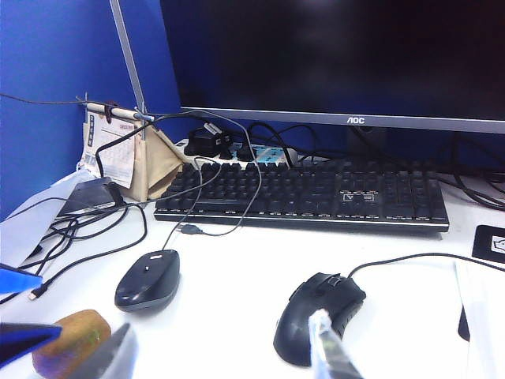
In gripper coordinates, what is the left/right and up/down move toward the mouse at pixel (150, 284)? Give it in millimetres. left: 113 mm; down: 215 mm
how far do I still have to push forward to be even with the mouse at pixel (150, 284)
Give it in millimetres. 217 mm
